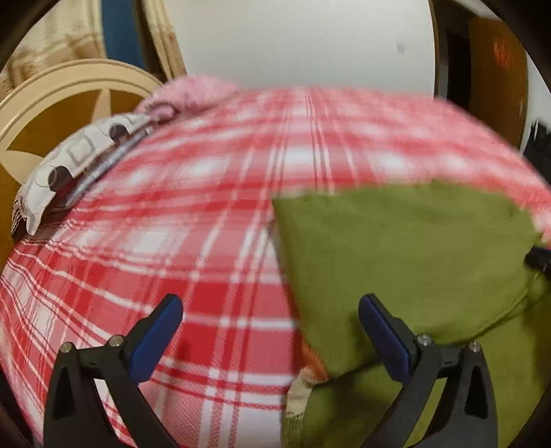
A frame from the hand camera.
Prompt: How far away from the viewer does the surface at (264, 407) sit (mm)? Leave out the unit.
Response: 101

Prompt: Relative to the camera, is the sweater seen at (407, 254) nearer than the surface at (363, 306)? True or false?
Response: False

Prompt: Checking: how far is the pink pillow from my camera right now (mm)? Leave out the unit.
Response: 712

Prompt: What is the depth value of the surface at (297, 58) (mm)? Leave out the unit.
Response: 1200

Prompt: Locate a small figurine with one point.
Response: Can't see any small figurine

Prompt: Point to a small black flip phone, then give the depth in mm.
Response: Not in view

